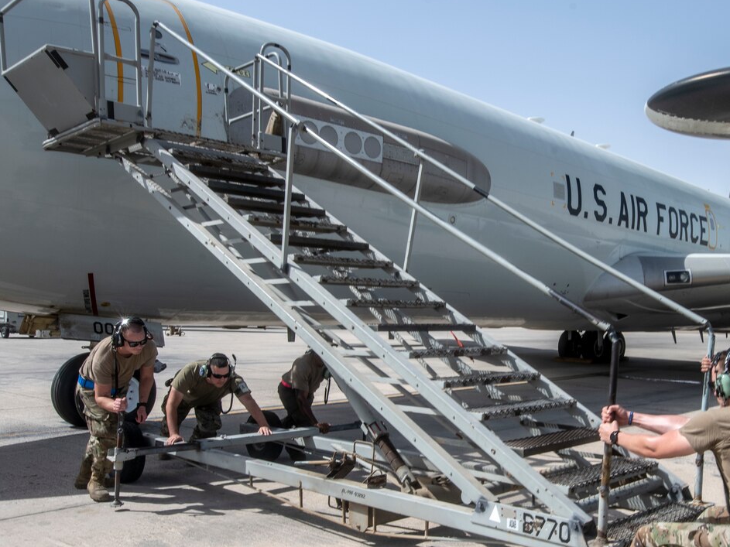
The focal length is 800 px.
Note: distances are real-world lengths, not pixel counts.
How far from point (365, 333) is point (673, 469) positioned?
4.30 meters

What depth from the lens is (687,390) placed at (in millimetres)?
13175

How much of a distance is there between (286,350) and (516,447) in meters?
20.6

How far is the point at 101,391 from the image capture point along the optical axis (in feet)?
20.1

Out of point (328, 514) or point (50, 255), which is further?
point (50, 255)

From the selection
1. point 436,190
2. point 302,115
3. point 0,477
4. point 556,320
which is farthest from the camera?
point 556,320

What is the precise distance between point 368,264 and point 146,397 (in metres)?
2.04

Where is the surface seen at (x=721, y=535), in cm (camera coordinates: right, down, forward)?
(136, 100, 282)

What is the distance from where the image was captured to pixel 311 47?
904cm

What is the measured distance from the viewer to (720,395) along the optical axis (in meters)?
3.16

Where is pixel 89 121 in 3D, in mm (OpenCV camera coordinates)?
(-1923, -1068, 6280)

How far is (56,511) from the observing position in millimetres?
5739

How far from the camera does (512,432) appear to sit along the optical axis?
5.54 meters

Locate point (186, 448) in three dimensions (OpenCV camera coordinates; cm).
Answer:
(-127, 130, 612)

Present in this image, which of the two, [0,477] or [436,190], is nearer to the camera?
[0,477]

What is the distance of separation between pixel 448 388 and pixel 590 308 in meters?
9.29

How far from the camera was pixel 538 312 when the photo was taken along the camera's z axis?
40.9 ft

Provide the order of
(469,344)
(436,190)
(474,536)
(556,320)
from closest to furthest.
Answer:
(474,536)
(469,344)
(436,190)
(556,320)

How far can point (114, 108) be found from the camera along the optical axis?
6.24 metres

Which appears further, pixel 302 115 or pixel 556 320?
pixel 556 320

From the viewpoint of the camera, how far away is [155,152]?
21.1 feet

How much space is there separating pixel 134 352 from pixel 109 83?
222cm

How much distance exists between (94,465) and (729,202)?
16.8 m
